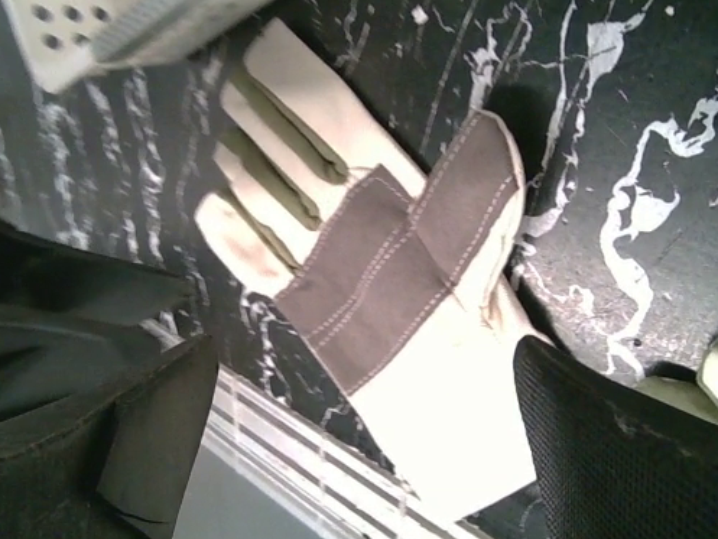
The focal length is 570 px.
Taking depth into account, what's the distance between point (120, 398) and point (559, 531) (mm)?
90 millimetres
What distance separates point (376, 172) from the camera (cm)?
27.6 centimetres
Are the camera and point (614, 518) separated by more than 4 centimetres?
yep
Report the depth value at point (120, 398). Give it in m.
0.098 metres
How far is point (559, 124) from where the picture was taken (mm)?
218 millimetres
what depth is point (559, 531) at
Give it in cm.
11.5 centimetres
